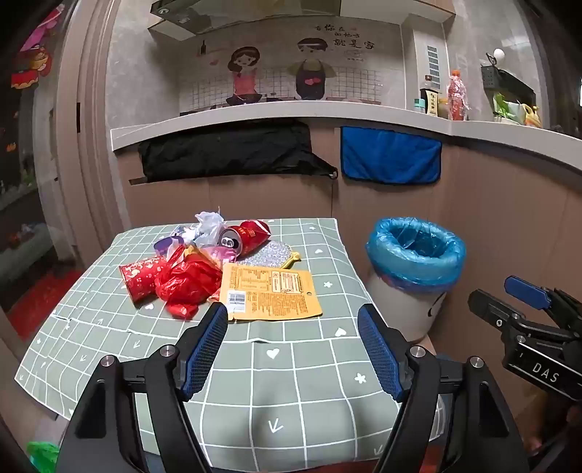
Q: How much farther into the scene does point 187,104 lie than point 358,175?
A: Point 187,104 is more remote from the camera than point 358,175 by 444 millimeters.
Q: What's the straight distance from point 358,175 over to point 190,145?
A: The distance from point 358,175 to point 190,145 is 586 millimeters.
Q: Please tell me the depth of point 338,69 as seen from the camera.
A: Point 338,69 is at a depth of 926 millimeters.
